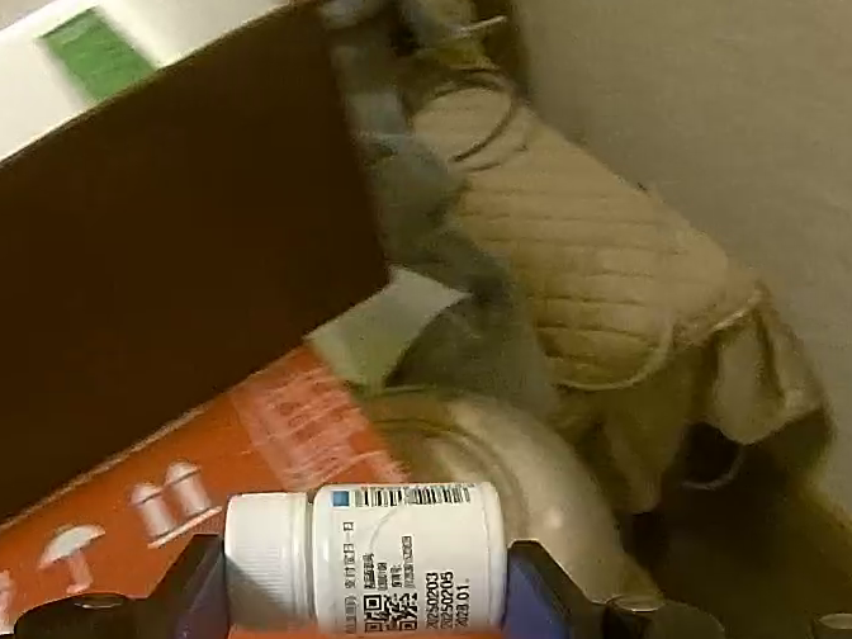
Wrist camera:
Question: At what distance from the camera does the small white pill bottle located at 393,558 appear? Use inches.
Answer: 5.0 inches.

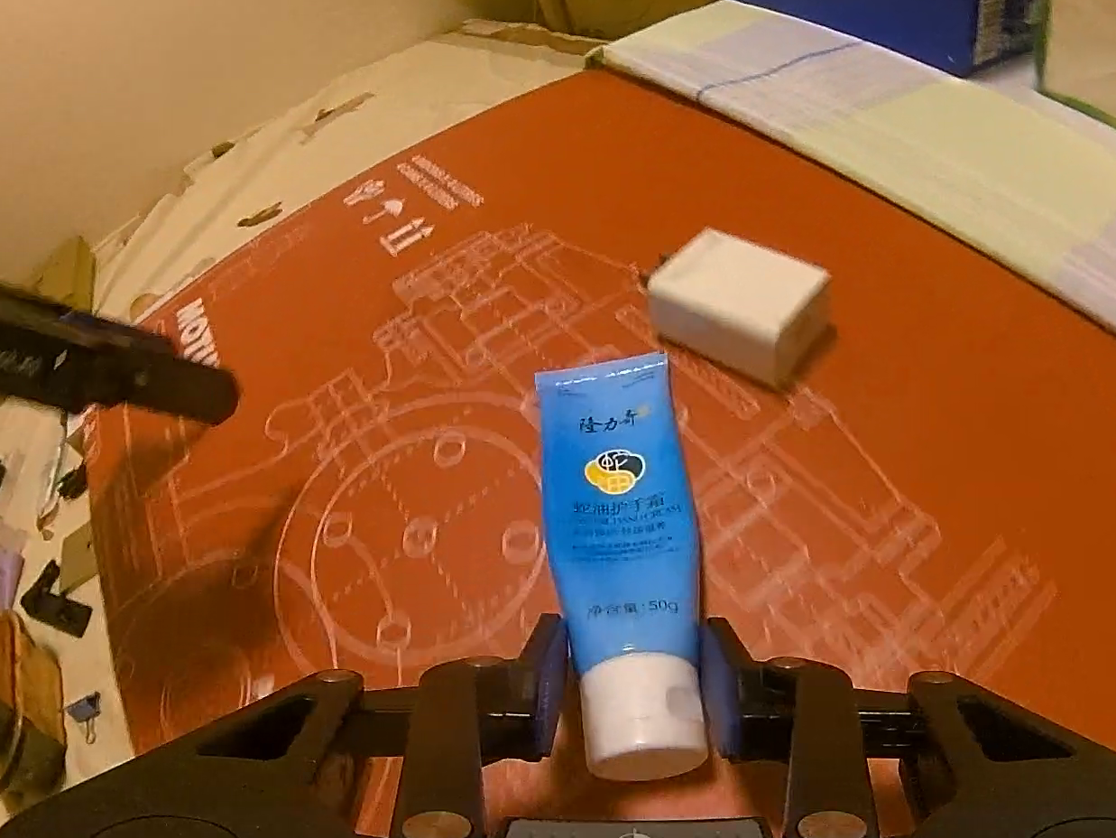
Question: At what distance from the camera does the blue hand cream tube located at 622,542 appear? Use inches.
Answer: 6.0 inches.

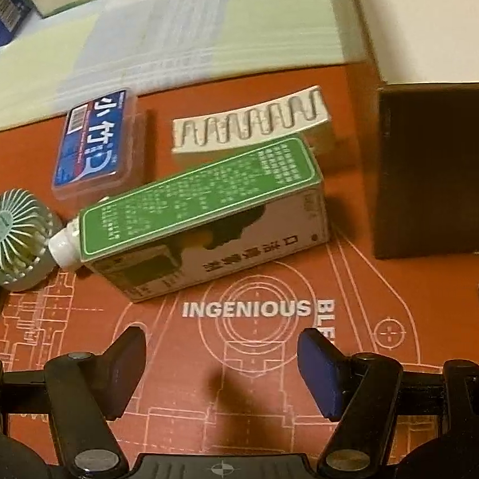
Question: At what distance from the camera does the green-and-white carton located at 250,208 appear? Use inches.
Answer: 7.2 inches.

